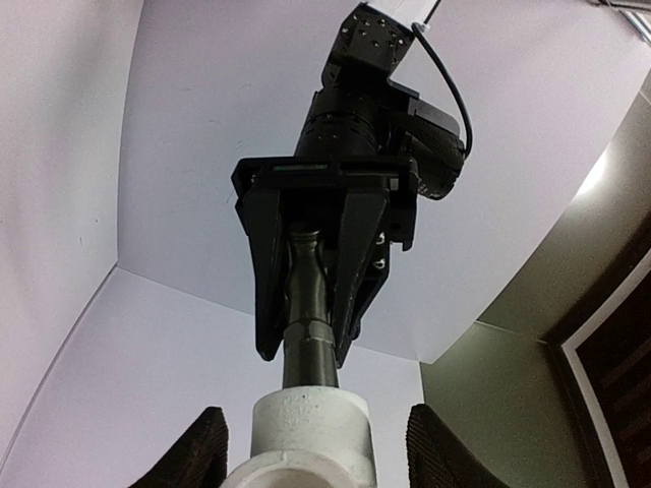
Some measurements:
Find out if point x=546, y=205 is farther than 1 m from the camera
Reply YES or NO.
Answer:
NO
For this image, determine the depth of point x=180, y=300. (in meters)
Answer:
~0.880 m
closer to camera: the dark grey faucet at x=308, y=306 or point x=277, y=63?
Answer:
the dark grey faucet at x=308, y=306
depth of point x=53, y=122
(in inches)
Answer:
~14.8 in
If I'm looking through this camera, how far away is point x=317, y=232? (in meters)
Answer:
~0.167 m
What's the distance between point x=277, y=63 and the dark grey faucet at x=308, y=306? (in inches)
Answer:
~20.9 in
